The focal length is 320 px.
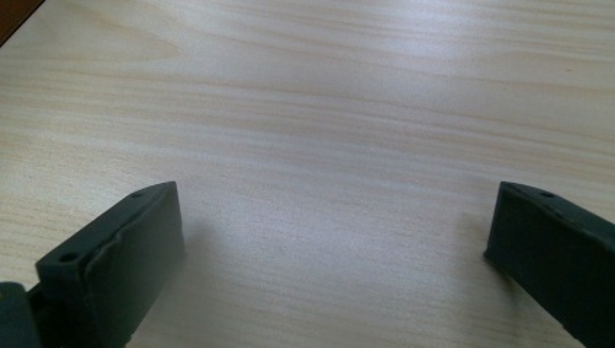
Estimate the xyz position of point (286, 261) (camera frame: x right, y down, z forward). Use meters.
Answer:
(-0.006, 0.027, 0.097)

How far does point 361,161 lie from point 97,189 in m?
0.091

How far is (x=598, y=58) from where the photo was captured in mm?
134

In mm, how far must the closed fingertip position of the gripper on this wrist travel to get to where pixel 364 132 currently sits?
28

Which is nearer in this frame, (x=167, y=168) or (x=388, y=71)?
(x=167, y=168)

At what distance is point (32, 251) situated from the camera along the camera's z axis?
9.7 centimetres

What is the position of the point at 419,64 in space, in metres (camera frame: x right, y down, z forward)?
(0.048, -0.047, 0.133)

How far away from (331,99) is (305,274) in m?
0.067

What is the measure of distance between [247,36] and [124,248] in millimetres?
109

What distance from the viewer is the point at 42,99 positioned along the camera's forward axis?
0.123 meters

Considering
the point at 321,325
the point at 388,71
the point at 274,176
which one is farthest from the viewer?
the point at 388,71

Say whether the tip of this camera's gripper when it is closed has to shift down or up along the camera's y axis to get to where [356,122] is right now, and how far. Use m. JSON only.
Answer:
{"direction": "up", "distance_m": 0.028}

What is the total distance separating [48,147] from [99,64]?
4.1 centimetres

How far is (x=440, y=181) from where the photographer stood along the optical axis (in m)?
0.109

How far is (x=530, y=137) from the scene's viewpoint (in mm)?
117

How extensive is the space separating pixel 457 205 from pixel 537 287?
0.120 feet

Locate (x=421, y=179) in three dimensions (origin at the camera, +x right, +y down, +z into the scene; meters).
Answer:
(0.040, 0.002, 0.110)

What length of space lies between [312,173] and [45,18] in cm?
14.5

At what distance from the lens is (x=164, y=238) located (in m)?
0.076

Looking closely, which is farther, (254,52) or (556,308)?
(254,52)

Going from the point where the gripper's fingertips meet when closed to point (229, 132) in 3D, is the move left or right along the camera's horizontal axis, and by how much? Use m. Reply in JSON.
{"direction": "left", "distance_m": 0.037}

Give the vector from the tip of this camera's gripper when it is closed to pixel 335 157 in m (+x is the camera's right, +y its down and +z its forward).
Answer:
(0.002, -0.014, 0.000)

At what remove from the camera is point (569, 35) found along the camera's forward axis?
14.0cm

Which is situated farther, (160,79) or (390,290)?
(160,79)

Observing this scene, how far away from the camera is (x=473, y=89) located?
0.416 ft

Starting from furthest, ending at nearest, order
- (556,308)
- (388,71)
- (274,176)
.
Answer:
(388,71), (274,176), (556,308)

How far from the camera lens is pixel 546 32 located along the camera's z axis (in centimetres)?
14.1
